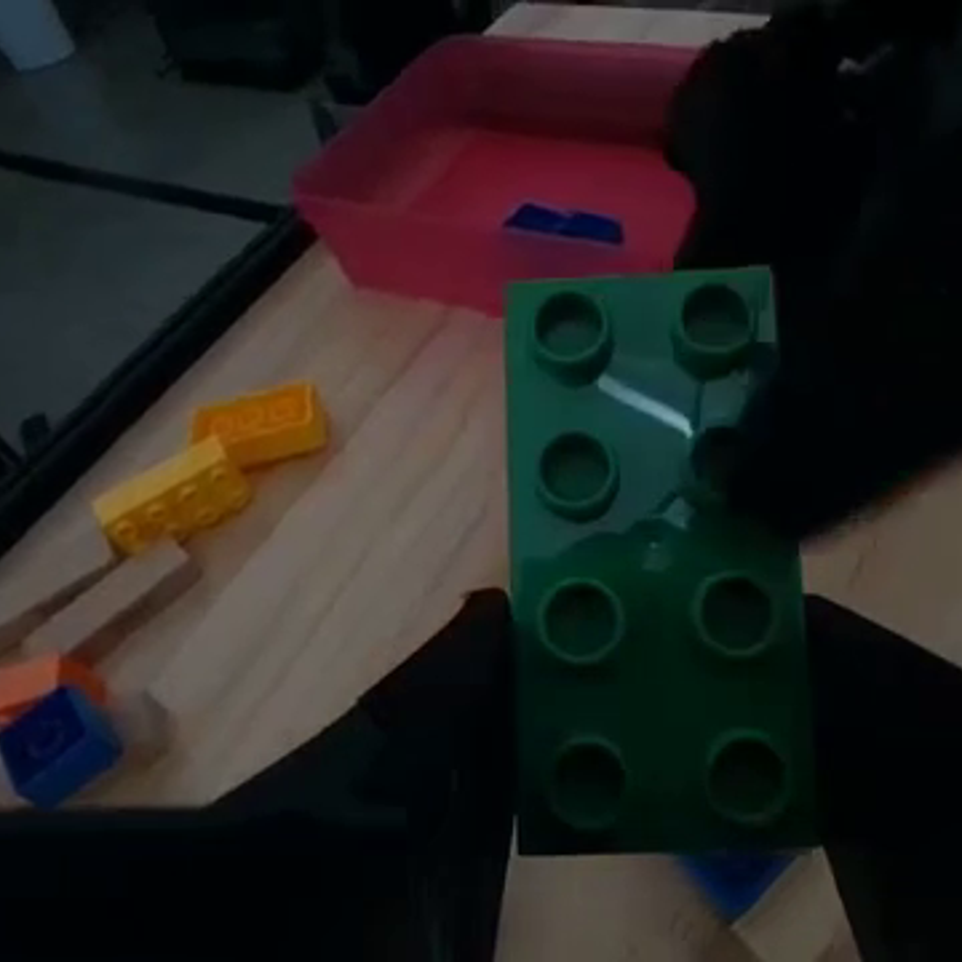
> How long would the green brick located at column 658, row 586 be if I held it up to a ruler?
1: 3.8 cm
2: 6.4 cm
2: 6.4 cm
> To grasp the green brick located at column 658, row 586, what opening width is needed?
1: 0.9 cm
2: 1.7 cm
3: 3.2 cm
3: 3.2 cm
> Give me the range from the camera to the pink tray.
1: 59.2 cm
2: 94.0 cm
1: 59.2 cm
> What's the distance from my viewpoint to the green brick located at column 658, row 586?
1: 5.0 cm
2: 9.5 cm
3: 18.0 cm
4: 2.7 cm
2: 9.5 cm
